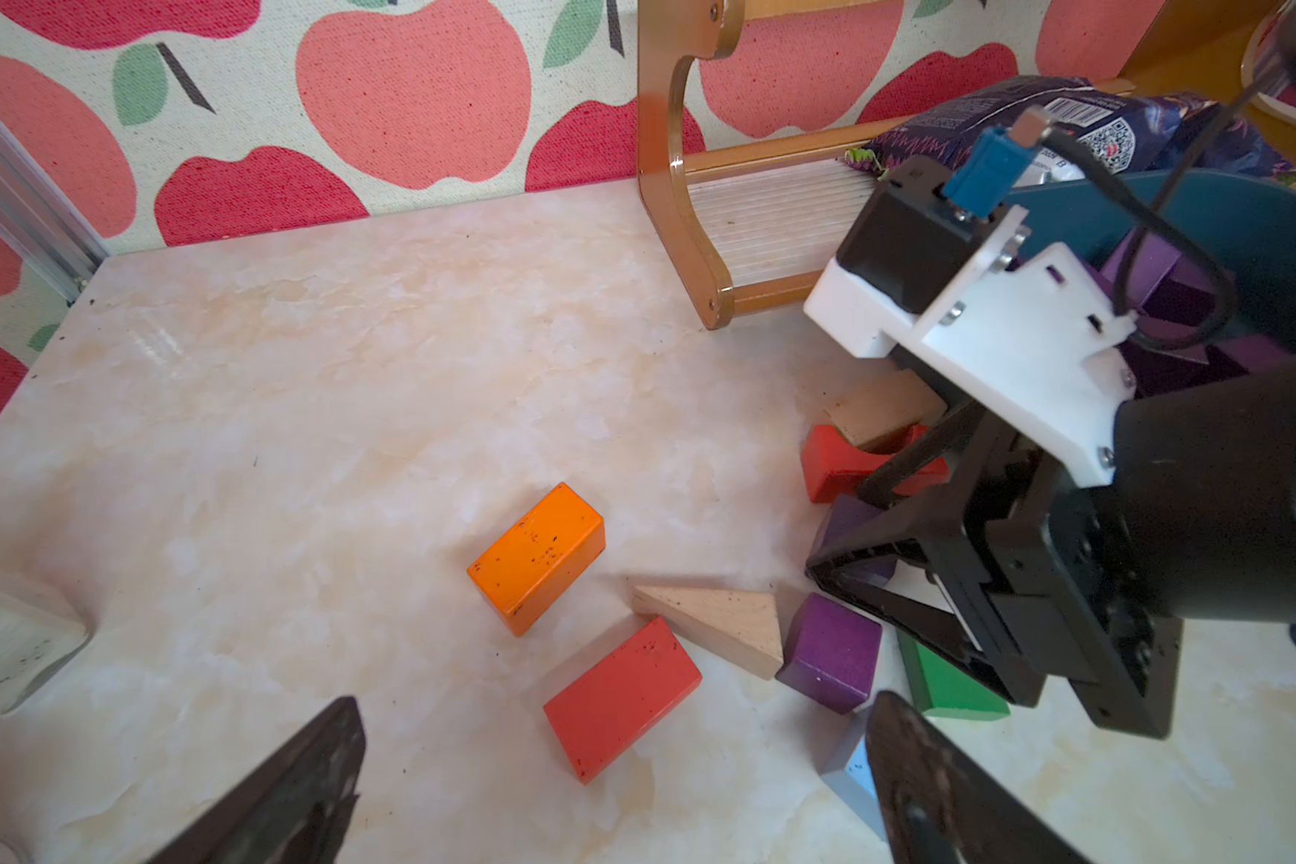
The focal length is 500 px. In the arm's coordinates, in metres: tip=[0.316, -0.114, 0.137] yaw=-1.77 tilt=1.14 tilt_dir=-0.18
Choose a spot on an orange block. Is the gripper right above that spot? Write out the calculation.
Orange block: pixel (531, 566)
Going straight down, the gripper lands at: (621, 784)
Offset right in the picture ≈ -0.038 m
Offset up in the picture ≈ 0.073 m
Picture right, in the arm's axes = (cos(yaw), sin(yaw)) = (cos(-1.77), sin(-1.77)) = (-0.198, -0.980)
Picture up, in the arm's axes = (-sin(yaw), cos(yaw)) = (0.980, -0.198)
Move = offset right · picture right + offset up · picture up = -0.038 · (-0.198, -0.980) + 0.073 · (0.980, -0.198) = (0.079, 0.023) m
Goal = tip + move = (0.316, -0.114) + (0.079, 0.023) = (0.395, -0.091) m
Distance to move = √(0.079² + 0.023²) = 0.082 m
Lined up (within 0.02 m)? 0.082 ≥ 0.02, so no
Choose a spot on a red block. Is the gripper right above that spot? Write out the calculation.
Red block: pixel (619, 698)
Going straight down, the gripper lands at: (621, 784)
Offset right in the picture ≈ 0.000 m
Offset up in the picture ≈ 0.025 m
Picture right, in the arm's axes = (cos(yaw), sin(yaw)) = (cos(-1.77), sin(-1.77)) = (-0.198, -0.980)
Picture up, in the arm's axes = (-sin(yaw), cos(yaw)) = (0.980, -0.198)
Move = offset right · picture right + offset up · picture up = 0.000 · (-0.198, -0.980) + 0.025 · (0.980, -0.198) = (0.025, -0.005) m
Goal = tip + move = (0.316, -0.114) + (0.025, -0.005) = (0.341, -0.119) m
Distance to move = √(0.025² + (-0.005)²) = 0.025 m
Lined up (within 0.02 m)? 0.025 ≥ 0.02, so no
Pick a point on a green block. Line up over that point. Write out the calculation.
Green block: pixel (950, 695)
Going straight down, the gripper lands at: (621, 784)
Offset right in the picture ≈ 0.128 m
Offset up in the picture ≈ 0.025 m
Picture right, in the arm's axes = (cos(yaw), sin(yaw)) = (cos(-1.77), sin(-1.77)) = (-0.198, -0.980)
Picture up, in the arm's axes = (-sin(yaw), cos(yaw)) = (0.980, -0.198)
Move = offset right · picture right + offset up · picture up = 0.128 · (-0.198, -0.980) + 0.025 · (0.980, -0.198) = (-0.001, -0.130) m
Goal = tip + move = (0.316, -0.114) + (-0.001, -0.130) = (0.315, -0.244) m
Distance to move = √((-0.001)² + (-0.130)²) = 0.130 m
Lined up before moving (within 0.02 m)? 0.130 ≥ 0.02, so no
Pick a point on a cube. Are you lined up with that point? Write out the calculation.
Cube: pixel (832, 645)
Going straight down, the gripper lands at: (621, 784)
Offset right in the picture ≈ 0.082 m
Offset up in the picture ≈ 0.038 m
Picture right, in the arm's axes = (cos(yaw), sin(yaw)) = (cos(-1.77), sin(-1.77)) = (-0.198, -0.980)
Picture up, in the arm's axes = (-sin(yaw), cos(yaw)) = (0.980, -0.198)
Move = offset right · picture right + offset up · picture up = 0.082 · (-0.198, -0.980) + 0.038 · (0.980, -0.198) = (0.021, -0.088) m
Goal = tip + move = (0.316, -0.114) + (0.021, -0.088) = (0.337, -0.202) m
Distance to move = √(0.021² + (-0.088)²) = 0.090 m
Lined up (within 0.02 m)? 0.090 ≥ 0.02, so no
